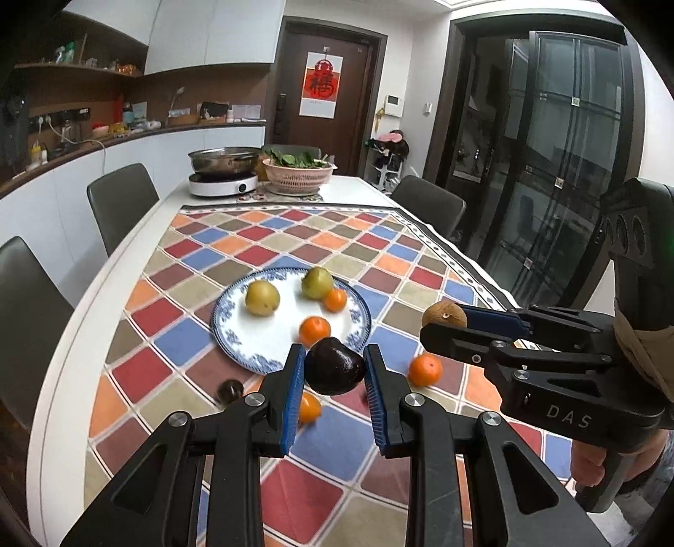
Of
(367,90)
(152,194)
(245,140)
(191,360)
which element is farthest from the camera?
(367,90)

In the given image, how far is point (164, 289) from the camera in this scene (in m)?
0.363

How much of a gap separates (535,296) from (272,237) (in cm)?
139.7

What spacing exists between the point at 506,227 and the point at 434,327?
157.6cm

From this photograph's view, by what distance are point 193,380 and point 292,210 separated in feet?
1.858

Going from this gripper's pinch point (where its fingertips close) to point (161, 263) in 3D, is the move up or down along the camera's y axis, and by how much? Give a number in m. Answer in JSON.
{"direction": "up", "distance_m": 0.078}

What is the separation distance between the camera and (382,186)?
2.180 meters

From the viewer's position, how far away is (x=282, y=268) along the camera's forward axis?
433 millimetres

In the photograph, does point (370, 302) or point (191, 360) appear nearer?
point (191, 360)

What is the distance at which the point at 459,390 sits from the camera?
28.5 cm

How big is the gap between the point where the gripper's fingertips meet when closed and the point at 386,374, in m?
0.038

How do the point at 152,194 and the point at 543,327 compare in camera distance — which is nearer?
the point at 543,327

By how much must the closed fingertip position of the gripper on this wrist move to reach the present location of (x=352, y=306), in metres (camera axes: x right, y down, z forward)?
(0.027, -0.004, 0.251)

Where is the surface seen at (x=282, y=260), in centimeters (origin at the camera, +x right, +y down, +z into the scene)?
(-9.7, -4.8, 48.1)

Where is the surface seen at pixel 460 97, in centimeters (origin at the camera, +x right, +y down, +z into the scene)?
(98.2, -146.6, 143.9)

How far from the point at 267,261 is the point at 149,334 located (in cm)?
25.2

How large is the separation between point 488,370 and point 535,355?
0.025m

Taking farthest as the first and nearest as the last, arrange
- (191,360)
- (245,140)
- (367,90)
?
(367,90) → (245,140) → (191,360)

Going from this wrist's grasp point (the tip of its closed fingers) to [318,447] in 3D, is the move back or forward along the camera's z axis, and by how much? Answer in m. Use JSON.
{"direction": "forward", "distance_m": 0.084}

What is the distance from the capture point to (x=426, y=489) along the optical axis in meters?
0.045

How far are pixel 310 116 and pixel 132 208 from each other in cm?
192.5

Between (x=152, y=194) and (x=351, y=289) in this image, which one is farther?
(x=152, y=194)

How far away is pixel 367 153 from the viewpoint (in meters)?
2.206

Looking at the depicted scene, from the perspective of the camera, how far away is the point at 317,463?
20.1cm

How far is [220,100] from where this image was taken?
5.067 feet

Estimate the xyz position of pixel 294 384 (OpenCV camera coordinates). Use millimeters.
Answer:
(-16, 38, 95)

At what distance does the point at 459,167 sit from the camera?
2.016 metres
